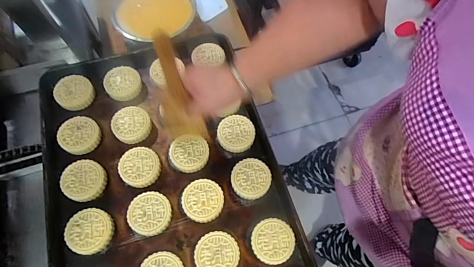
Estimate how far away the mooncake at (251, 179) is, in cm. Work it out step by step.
Edge pixels: (251, 157), (251, 200)
Real size ~ 7.7 cm
Size in pixels = 200 - 157 = 43 px
Focal length ~ 290 px
Depth = focal length * real size / size in pixels = 290 * 7.7 / 43 = 51.9 cm
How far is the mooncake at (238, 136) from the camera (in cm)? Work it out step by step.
Edge pixels: (216, 133), (255, 133)
Real size ~ 7.5 cm
Size in pixels = 255 - 216 = 39 px
Depth = focal length * real size / size in pixels = 290 * 7.5 / 39 = 55.8 cm
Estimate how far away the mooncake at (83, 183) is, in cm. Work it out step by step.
Edge pixels: (59, 181), (107, 181)
Real size ~ 8.5 cm
Size in pixels = 107 - 59 = 48 px
Depth = focal length * real size / size in pixels = 290 * 8.5 / 48 = 51.4 cm
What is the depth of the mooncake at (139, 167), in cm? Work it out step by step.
Edge pixels: (117, 167), (161, 167)
Real size ~ 8.1 cm
Size in pixels = 161 - 117 = 44 px
Depth = focal length * real size / size in pixels = 290 * 8.1 / 44 = 53.4 cm
